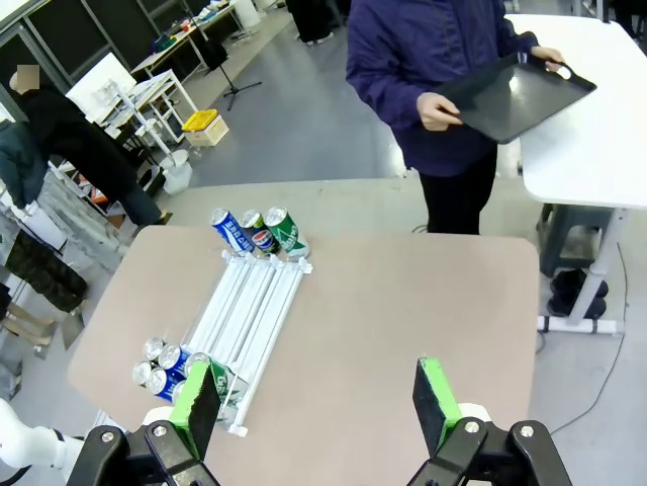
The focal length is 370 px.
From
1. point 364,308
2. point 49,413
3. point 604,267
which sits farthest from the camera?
point 49,413

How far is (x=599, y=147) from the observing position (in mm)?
696

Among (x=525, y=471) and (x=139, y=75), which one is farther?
(x=139, y=75)

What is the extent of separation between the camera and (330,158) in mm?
2484

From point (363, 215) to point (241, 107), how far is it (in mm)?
2250

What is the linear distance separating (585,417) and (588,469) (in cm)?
21.4

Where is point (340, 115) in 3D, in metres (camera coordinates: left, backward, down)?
(-0.125, -2.778, -1.088)

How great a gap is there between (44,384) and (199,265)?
263.5 centimetres

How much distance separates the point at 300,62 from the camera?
375.9cm

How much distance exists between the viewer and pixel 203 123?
125.18 inches

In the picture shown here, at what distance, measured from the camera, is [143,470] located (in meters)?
0.100

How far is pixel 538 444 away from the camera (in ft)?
0.288

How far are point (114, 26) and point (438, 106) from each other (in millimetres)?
4745

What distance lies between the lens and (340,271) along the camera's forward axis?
76.1 centimetres

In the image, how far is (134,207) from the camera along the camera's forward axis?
8.183 feet

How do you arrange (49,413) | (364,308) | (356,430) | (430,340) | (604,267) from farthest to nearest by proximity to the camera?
1. (49,413)
2. (604,267)
3. (364,308)
4. (430,340)
5. (356,430)

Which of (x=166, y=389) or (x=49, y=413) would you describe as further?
(x=49, y=413)

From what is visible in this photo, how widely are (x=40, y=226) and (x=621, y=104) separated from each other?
446.9 cm

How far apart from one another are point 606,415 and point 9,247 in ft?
10.968

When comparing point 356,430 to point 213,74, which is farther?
point 213,74

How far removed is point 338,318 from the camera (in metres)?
0.700

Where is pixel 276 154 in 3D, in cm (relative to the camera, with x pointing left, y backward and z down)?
(37.1, -276.5, -76.6)

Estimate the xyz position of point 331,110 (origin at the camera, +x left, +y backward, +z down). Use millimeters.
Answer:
(-55, -2864, -1167)
